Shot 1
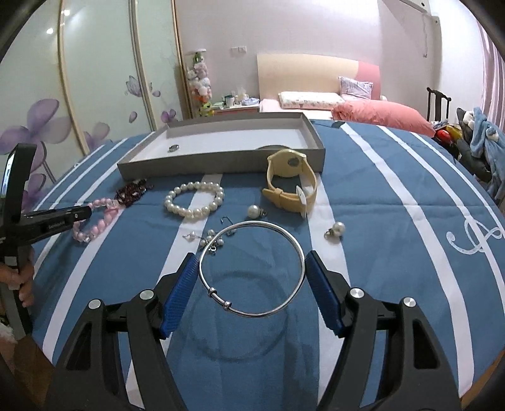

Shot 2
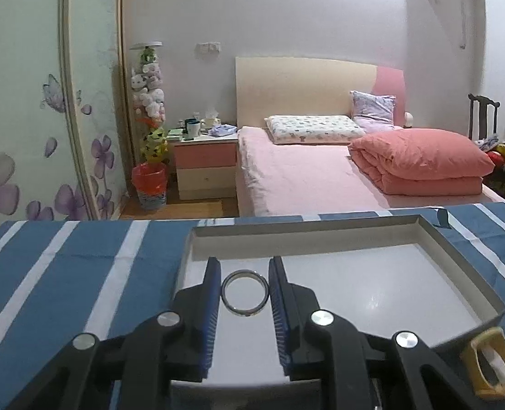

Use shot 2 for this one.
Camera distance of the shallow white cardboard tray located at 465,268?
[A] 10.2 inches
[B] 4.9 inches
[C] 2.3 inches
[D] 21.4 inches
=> A
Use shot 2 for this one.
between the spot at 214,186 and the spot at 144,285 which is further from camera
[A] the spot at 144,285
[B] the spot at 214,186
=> B
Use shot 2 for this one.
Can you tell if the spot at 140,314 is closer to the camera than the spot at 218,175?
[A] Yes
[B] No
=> A
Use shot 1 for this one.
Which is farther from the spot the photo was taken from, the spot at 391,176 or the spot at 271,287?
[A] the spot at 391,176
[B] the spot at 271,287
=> A
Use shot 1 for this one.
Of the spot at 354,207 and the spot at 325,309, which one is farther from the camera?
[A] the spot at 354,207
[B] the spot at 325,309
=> A
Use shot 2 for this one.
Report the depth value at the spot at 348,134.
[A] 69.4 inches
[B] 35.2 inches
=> A
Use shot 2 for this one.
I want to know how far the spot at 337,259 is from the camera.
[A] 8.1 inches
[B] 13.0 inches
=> B
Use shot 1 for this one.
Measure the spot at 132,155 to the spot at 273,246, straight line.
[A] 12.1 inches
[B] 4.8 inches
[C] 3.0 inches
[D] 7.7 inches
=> A
